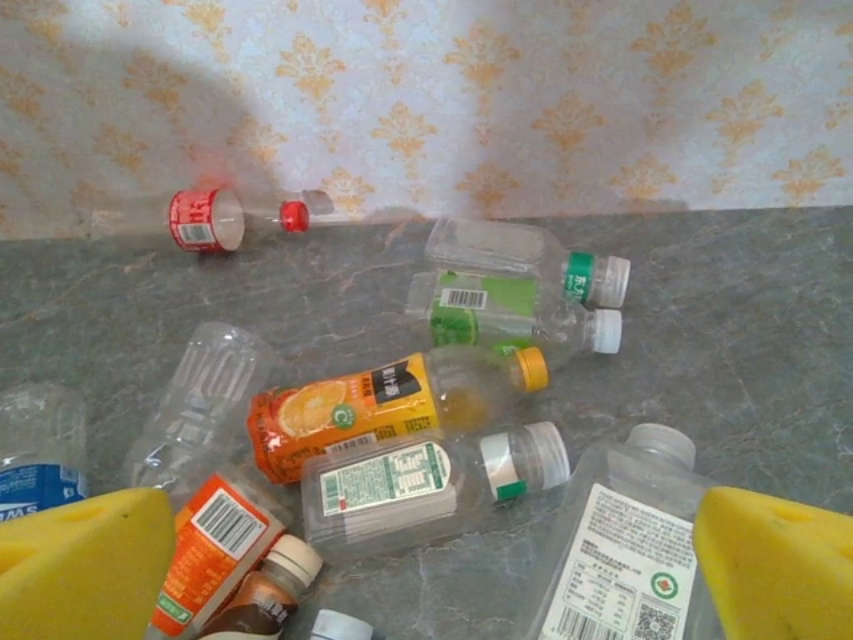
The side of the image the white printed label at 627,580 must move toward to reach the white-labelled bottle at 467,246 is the left.
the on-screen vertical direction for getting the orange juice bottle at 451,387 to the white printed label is down
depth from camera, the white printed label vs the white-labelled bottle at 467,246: closer
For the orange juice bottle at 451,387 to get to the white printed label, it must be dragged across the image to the right.
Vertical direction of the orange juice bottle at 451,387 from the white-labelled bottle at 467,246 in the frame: down
